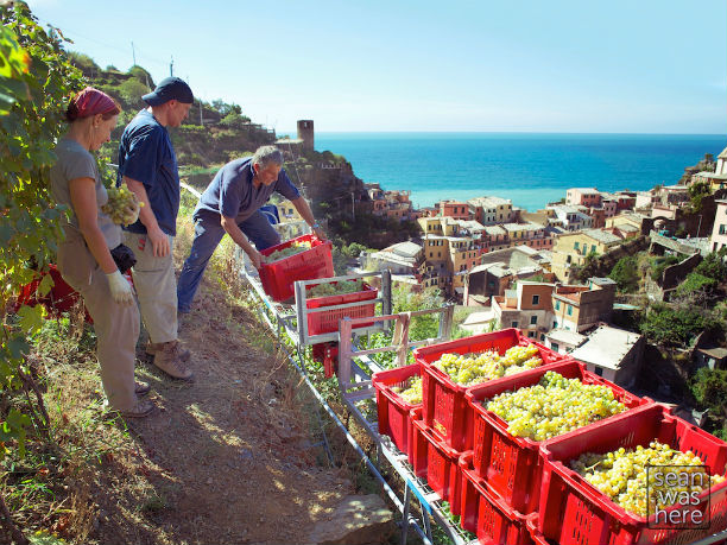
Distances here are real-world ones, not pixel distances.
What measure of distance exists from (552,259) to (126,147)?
33082 mm

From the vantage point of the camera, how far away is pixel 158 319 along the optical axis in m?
3.07

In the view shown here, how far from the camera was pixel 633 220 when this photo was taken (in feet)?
124

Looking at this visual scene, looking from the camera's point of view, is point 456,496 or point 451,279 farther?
point 451,279

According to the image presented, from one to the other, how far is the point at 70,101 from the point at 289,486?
235 centimetres

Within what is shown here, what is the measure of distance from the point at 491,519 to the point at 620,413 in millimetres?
793

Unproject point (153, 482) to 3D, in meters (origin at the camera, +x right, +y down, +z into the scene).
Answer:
(-1.06, 1.06, 2.45)

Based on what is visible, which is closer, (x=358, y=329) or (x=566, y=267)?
(x=358, y=329)

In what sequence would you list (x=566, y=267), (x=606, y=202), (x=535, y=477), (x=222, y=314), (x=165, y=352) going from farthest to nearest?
1. (x=606, y=202)
2. (x=566, y=267)
3. (x=222, y=314)
4. (x=165, y=352)
5. (x=535, y=477)

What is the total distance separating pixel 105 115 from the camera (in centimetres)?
245

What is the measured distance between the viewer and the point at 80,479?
2.19 meters

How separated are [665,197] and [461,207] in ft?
61.2

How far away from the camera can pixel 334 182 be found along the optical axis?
43.7m

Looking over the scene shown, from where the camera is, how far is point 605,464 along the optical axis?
2.05m

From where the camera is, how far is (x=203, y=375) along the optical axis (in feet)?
11.4

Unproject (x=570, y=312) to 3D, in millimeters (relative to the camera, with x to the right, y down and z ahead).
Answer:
(9620, 1874, 22438)

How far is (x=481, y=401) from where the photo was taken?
2467mm

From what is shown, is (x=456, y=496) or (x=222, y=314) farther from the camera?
(x=222, y=314)

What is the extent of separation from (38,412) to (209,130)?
37.7 metres

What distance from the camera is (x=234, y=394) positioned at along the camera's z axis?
3303mm

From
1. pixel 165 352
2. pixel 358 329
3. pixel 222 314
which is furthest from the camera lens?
pixel 222 314

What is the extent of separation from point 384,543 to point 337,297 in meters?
1.74

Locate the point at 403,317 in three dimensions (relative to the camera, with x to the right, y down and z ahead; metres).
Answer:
(0.30, 0.34, 3.61)
